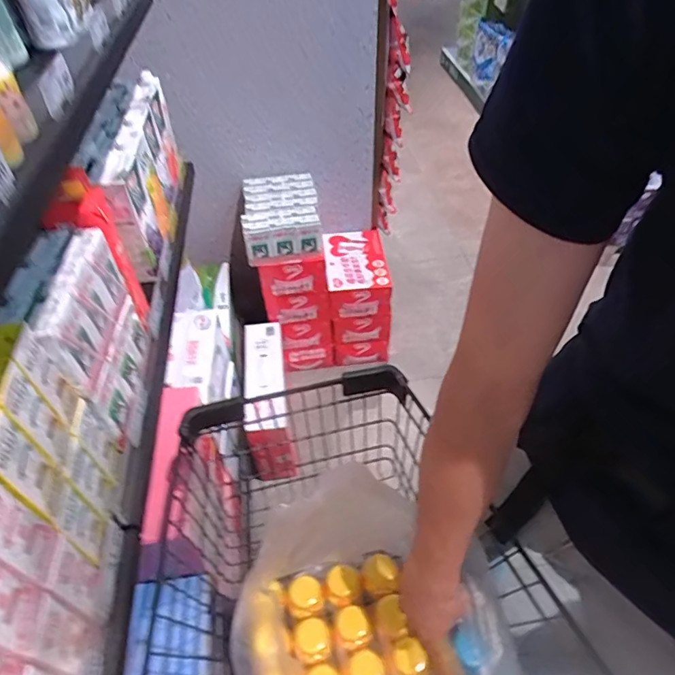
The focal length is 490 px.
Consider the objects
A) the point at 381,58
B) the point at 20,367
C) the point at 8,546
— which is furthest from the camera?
the point at 381,58

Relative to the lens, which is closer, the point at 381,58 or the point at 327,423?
the point at 327,423

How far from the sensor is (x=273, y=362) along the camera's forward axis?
1402 millimetres

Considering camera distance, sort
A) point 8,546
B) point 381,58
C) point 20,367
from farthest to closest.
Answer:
point 381,58
point 20,367
point 8,546

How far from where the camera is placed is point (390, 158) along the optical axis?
1.460 metres

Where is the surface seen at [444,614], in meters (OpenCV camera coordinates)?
(0.112, 0.290, 0.514)

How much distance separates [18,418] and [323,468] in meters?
0.516

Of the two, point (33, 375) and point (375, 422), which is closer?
point (33, 375)

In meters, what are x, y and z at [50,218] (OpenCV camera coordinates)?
(-0.360, -0.149, 0.615)

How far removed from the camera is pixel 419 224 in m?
2.250

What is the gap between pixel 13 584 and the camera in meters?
0.366

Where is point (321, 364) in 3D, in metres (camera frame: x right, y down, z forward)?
(-0.054, 0.090, 1.649)

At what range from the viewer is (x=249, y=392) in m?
1.271

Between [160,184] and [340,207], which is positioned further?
[340,207]

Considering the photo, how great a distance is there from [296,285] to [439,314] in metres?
0.644

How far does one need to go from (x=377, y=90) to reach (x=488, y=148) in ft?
3.738

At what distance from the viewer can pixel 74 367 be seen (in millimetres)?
536

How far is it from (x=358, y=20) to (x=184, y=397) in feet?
3.247

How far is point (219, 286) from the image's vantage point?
147.1 cm

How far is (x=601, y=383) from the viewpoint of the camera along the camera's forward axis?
1.186ft

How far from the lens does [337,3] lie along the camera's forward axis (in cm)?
113.1

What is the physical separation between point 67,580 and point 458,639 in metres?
0.439

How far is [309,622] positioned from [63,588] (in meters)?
0.364
